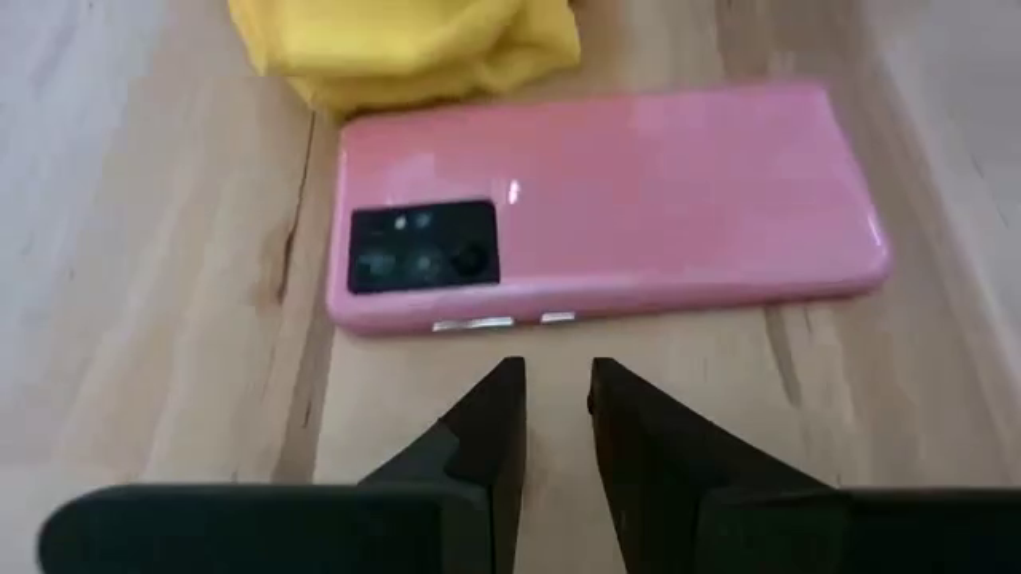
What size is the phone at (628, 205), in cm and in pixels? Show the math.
True span ≈ 15.3 cm
Edge pixels: (333, 227), (866, 188)
Span in the image = √((866 − 333)² + (227 − 188)²) = 534 px
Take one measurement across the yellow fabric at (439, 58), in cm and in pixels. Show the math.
True span ≈ 10.3 cm
Edge pixels: (251, 58), (578, 58)
Span in the image = 578 − 251 = 327 px
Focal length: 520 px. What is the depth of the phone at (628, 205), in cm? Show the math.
Distance = focal length × true span / span in the image = 520 × 15.3 / 534 = 14.9 cm
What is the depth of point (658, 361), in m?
0.137
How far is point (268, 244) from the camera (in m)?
0.158
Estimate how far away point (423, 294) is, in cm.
13.6
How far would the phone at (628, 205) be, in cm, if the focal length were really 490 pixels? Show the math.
Distance = focal length × true span / span in the image = 490 × 15.3 / 534 = 14.0 cm
